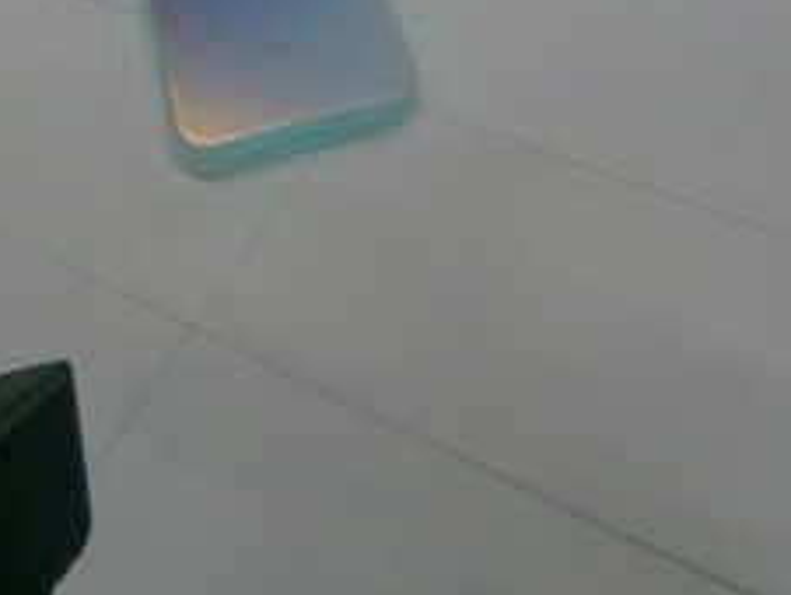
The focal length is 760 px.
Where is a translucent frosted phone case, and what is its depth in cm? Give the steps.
Position in the image: (288, 64)
Endpoints: (163, 55), (390, 10)
Size in pixels = √((390 − 163)² + (55 − 10)²) = 231 px
True size ≈ 7.3 cm
Distance = focal length × true size ÷ size in pixels = 760 × 7.3 ÷ 231 = 24.0 cm
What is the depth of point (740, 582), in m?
0.165
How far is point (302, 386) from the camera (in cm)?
19.3
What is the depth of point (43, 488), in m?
0.082
